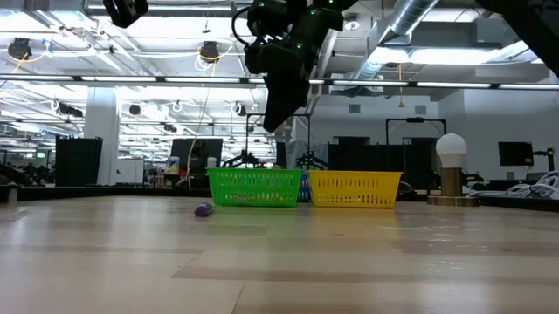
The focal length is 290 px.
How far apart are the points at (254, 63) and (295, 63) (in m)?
0.113
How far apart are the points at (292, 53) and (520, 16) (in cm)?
33.9
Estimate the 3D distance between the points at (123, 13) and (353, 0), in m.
0.352
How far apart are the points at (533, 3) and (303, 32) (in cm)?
31.6
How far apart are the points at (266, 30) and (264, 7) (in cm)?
3.4
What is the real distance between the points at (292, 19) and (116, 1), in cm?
25.7
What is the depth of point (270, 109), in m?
0.441
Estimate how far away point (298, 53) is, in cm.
37.2
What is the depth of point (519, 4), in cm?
40.0
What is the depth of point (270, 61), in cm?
37.4
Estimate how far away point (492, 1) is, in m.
0.431
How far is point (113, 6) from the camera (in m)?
0.354
